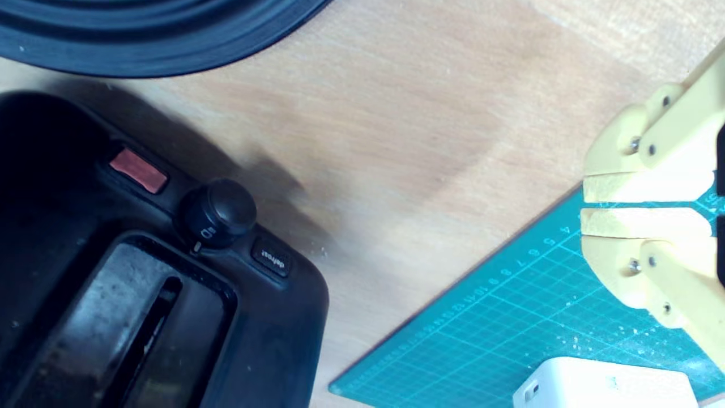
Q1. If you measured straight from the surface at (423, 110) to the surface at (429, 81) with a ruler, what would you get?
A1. approx. 0.7 inches

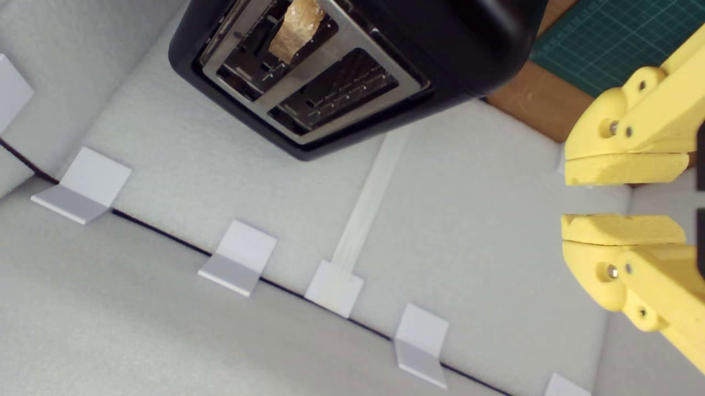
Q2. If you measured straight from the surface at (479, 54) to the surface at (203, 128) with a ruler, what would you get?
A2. approx. 17.8 inches

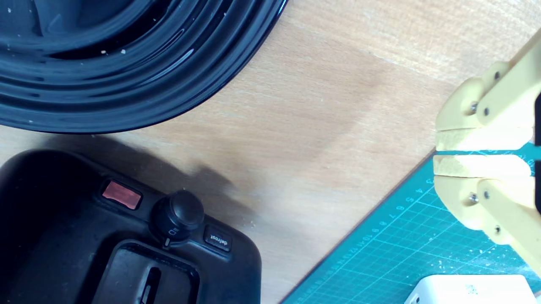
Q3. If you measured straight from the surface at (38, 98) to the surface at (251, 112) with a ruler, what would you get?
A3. approx. 6.3 inches

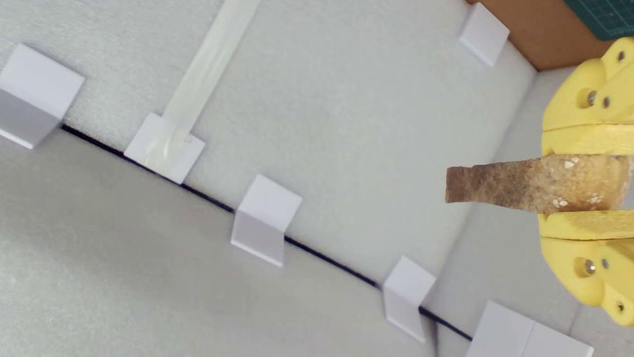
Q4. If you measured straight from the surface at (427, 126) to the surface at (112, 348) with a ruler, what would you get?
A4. approx. 20.0 inches

